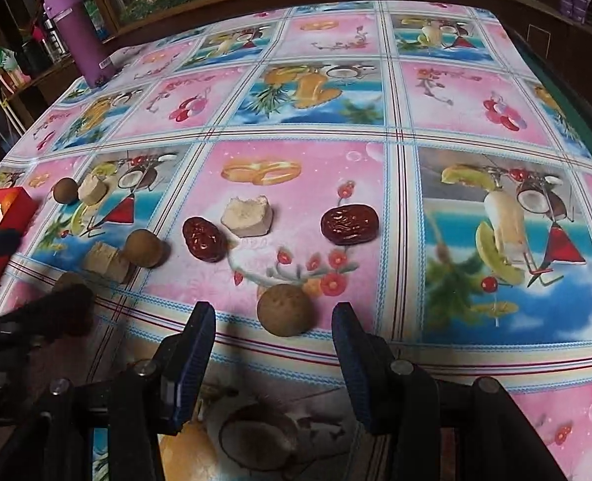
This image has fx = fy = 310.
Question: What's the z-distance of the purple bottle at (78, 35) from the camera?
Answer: 0.329m

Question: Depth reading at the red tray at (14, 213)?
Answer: 0.193m

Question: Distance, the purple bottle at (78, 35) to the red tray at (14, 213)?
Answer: 0.365m

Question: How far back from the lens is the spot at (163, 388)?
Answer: 0.069m

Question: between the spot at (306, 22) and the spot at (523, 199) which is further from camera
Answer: the spot at (306, 22)

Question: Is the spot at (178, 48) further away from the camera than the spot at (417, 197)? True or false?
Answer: true

